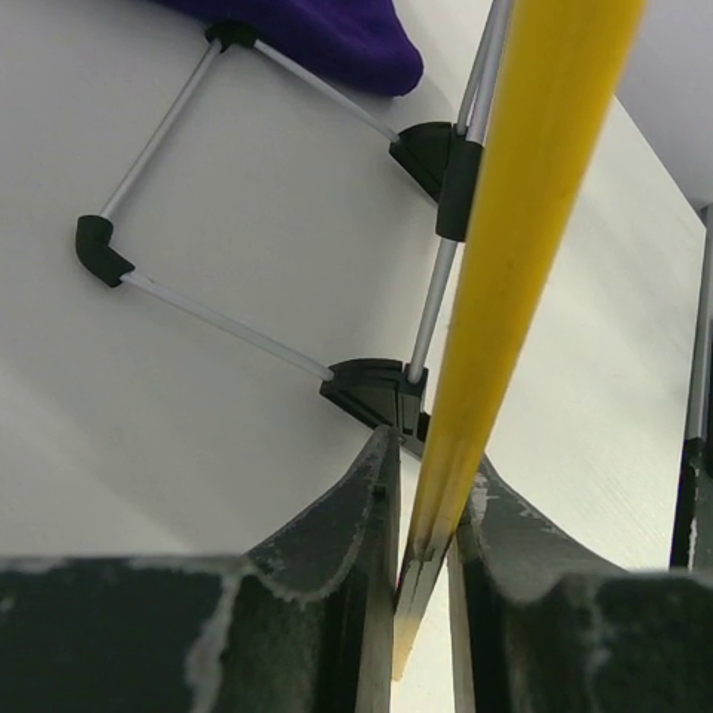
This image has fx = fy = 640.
you're the gripper. is the purple cloth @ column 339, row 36 less than 700 millimetres from your fingertips? Yes or no?
Answer:
yes
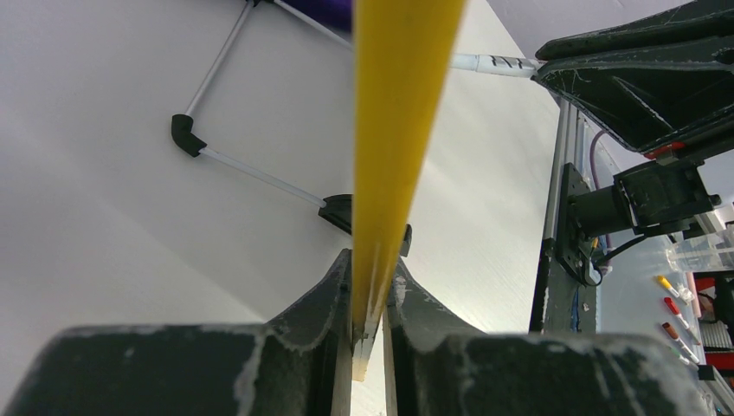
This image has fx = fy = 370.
you're the gripper. is the yellow strip @ column 403, row 28 less than 77 millimetres from your fingertips? Yes or no?
Answer:
no
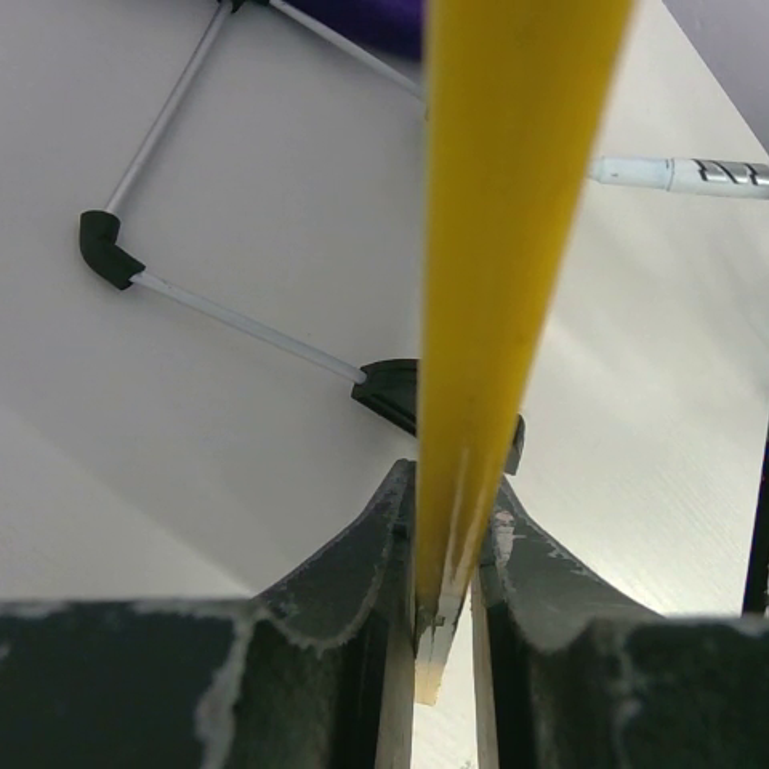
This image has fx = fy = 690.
you're the gripper. is the yellow strip @ column 519, row 52 less than 150 millimetres from your fingertips? Yes or no?
Answer:
yes
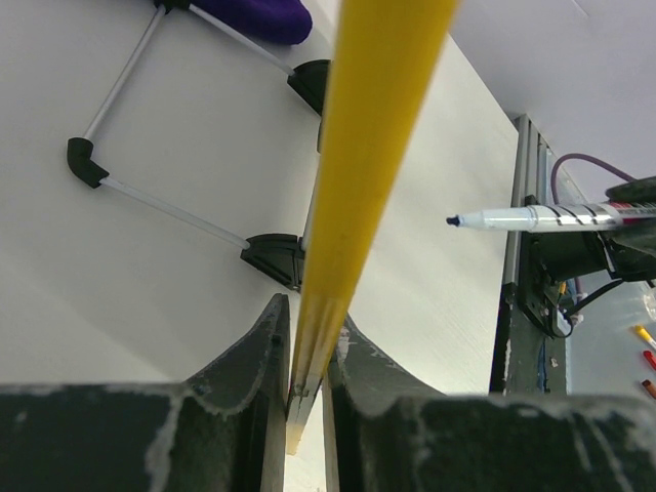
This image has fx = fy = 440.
you're the gripper. is the marker @ column 609, row 215 less than 80 millimetres from your fingertips? Yes or no?
Answer:
no
